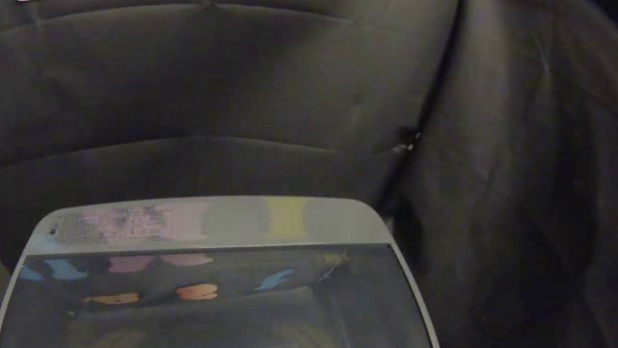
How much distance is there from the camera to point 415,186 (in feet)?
2.888

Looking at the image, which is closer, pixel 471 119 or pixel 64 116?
pixel 64 116

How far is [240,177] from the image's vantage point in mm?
794

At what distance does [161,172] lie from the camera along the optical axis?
71.0 centimetres

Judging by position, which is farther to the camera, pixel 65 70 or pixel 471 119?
pixel 471 119

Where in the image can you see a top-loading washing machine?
(225, 229)

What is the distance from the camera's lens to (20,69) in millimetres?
447

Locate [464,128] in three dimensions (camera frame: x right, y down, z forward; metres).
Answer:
(0.380, -0.150, 0.734)

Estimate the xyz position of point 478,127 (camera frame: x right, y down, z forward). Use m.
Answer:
(0.403, -0.153, 0.699)

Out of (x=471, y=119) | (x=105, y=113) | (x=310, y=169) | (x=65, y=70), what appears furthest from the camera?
(x=310, y=169)

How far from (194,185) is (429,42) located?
0.730m

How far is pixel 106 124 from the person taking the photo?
60.3 centimetres

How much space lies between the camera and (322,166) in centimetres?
85.7

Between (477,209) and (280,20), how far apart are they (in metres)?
0.636

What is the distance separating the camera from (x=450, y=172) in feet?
2.565

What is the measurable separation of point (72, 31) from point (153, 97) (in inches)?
10.03

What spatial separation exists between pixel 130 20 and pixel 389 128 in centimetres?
66.4

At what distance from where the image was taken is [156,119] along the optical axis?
642mm
